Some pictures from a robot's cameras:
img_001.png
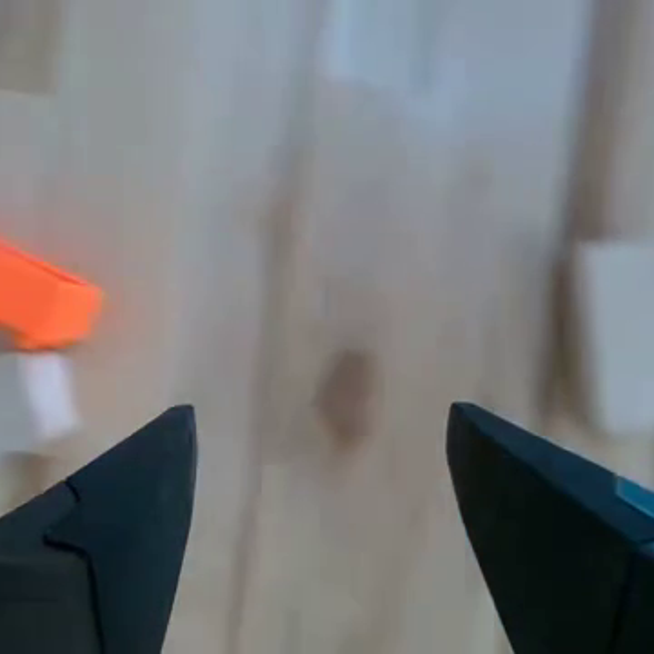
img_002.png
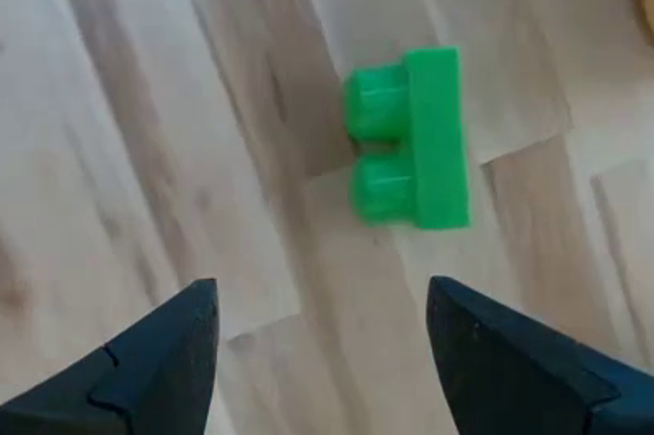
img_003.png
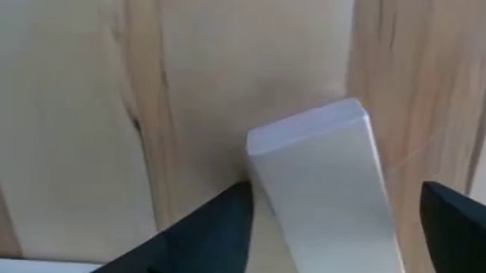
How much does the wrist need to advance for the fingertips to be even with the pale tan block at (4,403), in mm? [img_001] Estimated 63 millimetres.
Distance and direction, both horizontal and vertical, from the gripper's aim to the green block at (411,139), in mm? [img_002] That's 36 millimetres right and 14 millimetres up.
